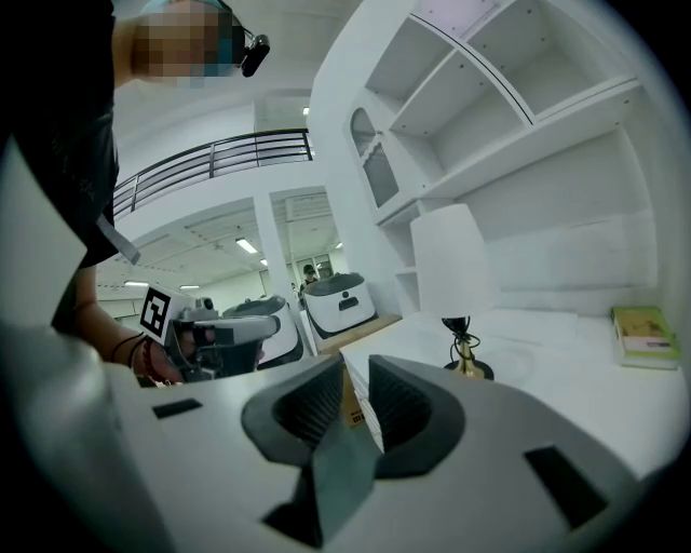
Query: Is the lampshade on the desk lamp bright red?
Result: No, the lampshade is white.
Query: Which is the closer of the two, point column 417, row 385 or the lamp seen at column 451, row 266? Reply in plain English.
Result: Point column 417, row 385 is the nearer one.
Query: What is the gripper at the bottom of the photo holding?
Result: It doesn't appear to be holding anything, as its dark jaws are open and there is a gap between them.
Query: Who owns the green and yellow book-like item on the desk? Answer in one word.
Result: Unknown
